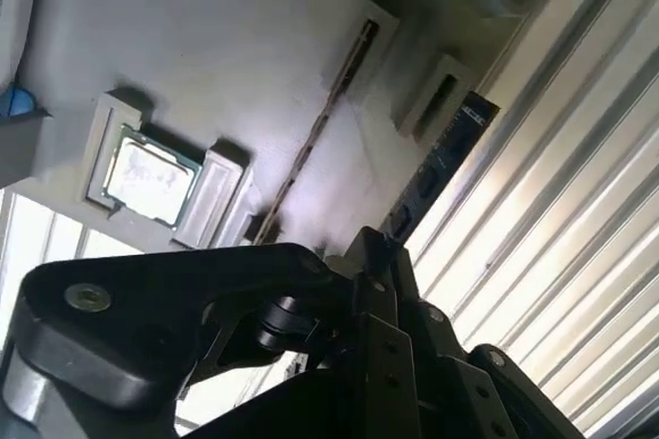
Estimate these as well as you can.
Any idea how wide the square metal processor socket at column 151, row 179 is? 36 mm wide.
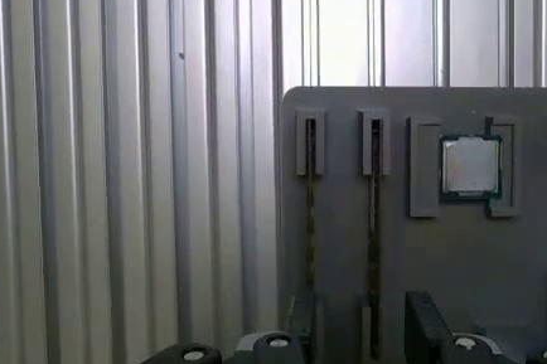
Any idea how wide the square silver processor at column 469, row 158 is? 32 mm wide.
